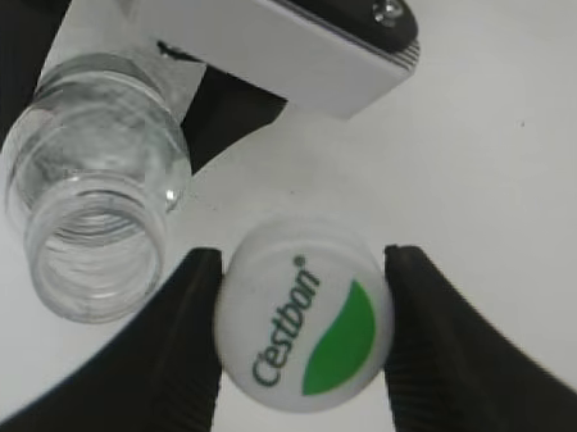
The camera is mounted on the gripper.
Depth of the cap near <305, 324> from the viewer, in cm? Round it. The depth is 10 centimetres.
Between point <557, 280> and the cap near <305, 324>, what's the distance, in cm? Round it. I get 33 centimetres.
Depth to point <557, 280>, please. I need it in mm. Its depth is about 385 millimetres.
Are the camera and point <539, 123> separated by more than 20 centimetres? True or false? True.
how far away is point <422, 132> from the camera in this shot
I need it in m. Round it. Maybe 0.33 metres.
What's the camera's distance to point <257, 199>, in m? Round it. 0.32 metres.
